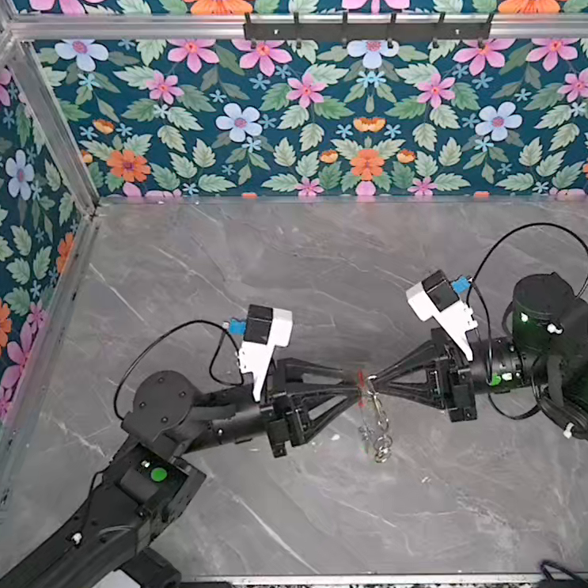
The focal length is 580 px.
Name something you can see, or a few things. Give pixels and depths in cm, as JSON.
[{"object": "black hook rail", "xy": [441, 30], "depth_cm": 93.8}]
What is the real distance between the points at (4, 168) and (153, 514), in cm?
69.9
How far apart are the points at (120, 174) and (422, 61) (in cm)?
65.8
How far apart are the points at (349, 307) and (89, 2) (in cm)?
67.1
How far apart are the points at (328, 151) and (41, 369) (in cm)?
66.5
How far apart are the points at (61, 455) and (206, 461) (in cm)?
22.5
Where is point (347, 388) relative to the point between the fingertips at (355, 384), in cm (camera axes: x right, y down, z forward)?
-1.0, -0.1, -2.1
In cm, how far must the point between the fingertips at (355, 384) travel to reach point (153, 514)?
23.7
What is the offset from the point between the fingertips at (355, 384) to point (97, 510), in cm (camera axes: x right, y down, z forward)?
-24.3, 9.7, -9.1
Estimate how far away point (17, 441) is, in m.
0.930
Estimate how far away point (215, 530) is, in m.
0.827
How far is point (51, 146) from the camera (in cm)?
112.2
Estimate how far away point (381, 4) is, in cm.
93.9
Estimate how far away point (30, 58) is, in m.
0.992
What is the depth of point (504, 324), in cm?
61.5
